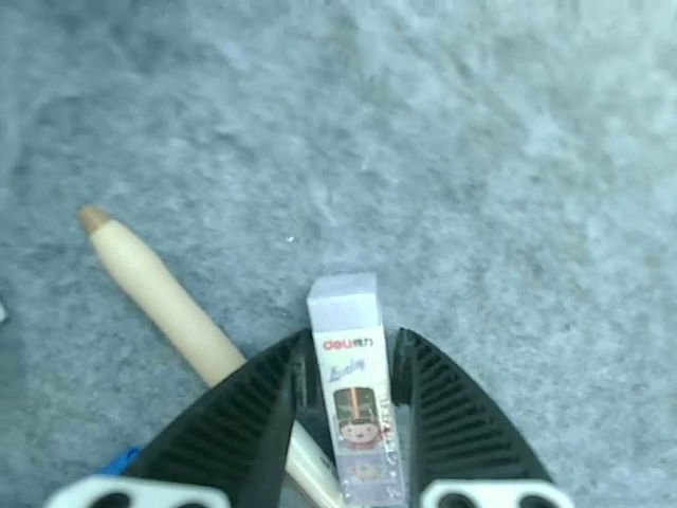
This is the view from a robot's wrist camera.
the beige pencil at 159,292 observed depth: 111 mm
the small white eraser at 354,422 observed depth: 111 mm
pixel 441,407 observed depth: 96 mm
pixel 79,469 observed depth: 135 mm
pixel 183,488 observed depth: 74 mm
